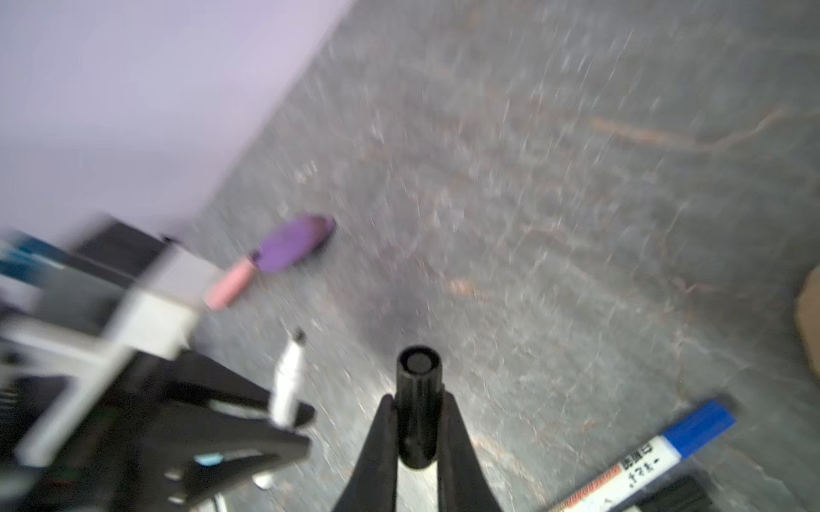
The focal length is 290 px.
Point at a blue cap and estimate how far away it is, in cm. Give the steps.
Location: (710, 420)
Edge pixels: (673, 446), (725, 409)
Apparent size = √((725 - 673)² + (446 - 409)²) = 64 px
Physical size ≈ 3.4 cm
Distance = focal length · physical size / apparent size = 290 · 3.4 / 64 = 15.4 cm
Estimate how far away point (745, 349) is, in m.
0.169
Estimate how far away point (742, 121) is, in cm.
19.4
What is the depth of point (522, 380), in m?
0.216
